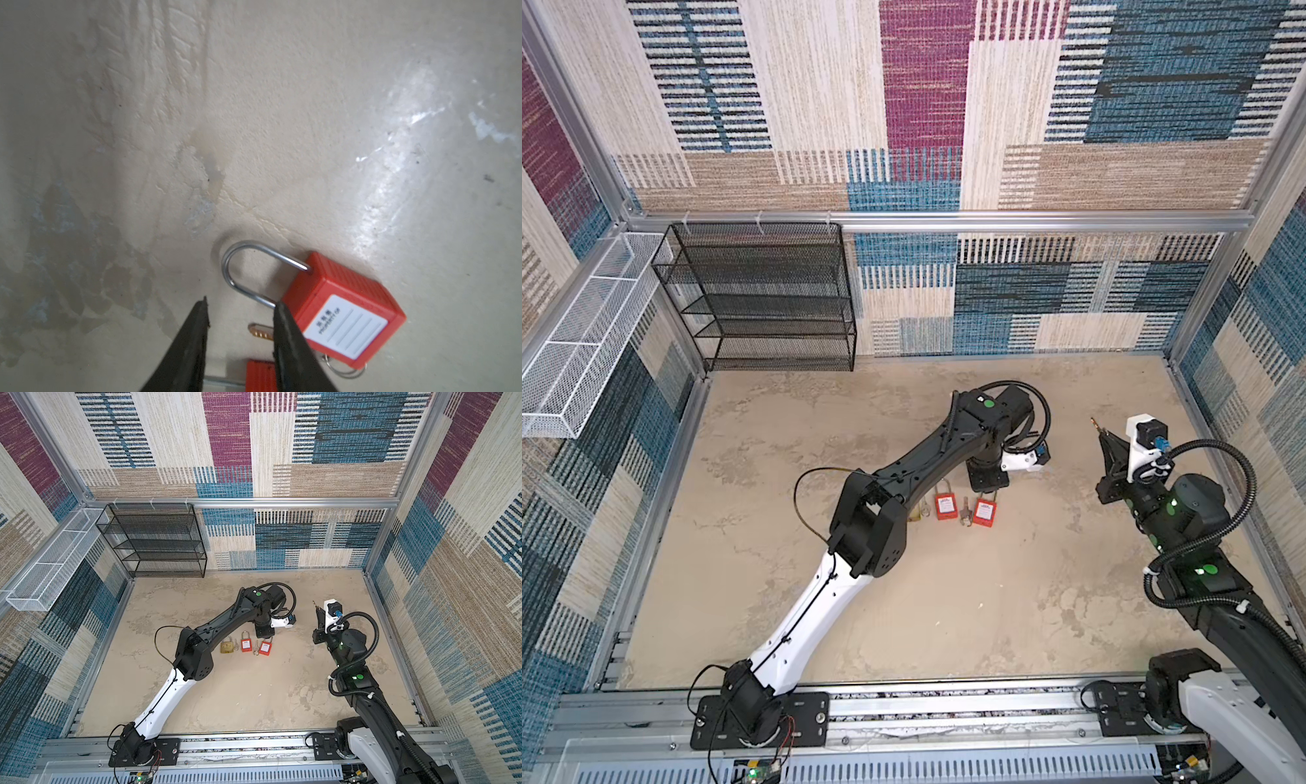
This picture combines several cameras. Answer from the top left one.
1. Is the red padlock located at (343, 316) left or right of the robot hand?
Pretty sure it's right.
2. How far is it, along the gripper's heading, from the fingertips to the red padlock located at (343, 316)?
0.7cm along the approach axis.
